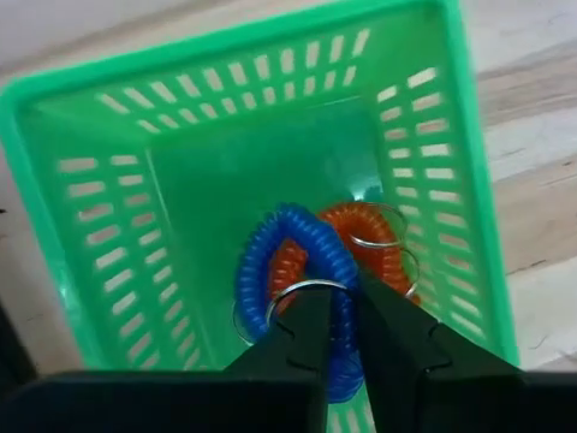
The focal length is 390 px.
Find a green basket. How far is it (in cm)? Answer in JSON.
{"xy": [307, 107], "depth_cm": 14.7}
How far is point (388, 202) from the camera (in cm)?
15.3
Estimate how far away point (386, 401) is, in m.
0.08
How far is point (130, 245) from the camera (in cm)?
12.7
